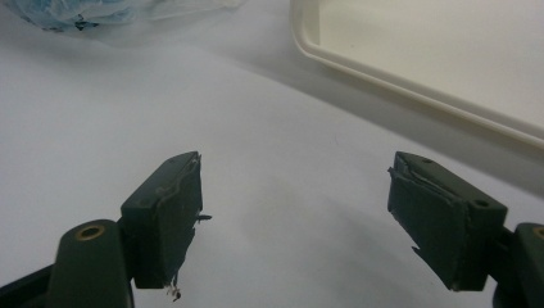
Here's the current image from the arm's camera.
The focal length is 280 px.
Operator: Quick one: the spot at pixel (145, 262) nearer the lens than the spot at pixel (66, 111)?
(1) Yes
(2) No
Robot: 1
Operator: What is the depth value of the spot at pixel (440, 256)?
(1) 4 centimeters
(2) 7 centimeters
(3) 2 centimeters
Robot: 2
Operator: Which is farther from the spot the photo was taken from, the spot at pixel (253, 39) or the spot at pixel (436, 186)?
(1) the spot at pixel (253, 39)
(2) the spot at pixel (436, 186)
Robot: 1
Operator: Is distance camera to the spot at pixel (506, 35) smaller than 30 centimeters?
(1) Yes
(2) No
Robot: 1
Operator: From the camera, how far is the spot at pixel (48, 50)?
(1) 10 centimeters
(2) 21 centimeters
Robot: 2
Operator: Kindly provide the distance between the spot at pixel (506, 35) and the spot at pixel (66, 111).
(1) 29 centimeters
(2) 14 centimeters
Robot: 1
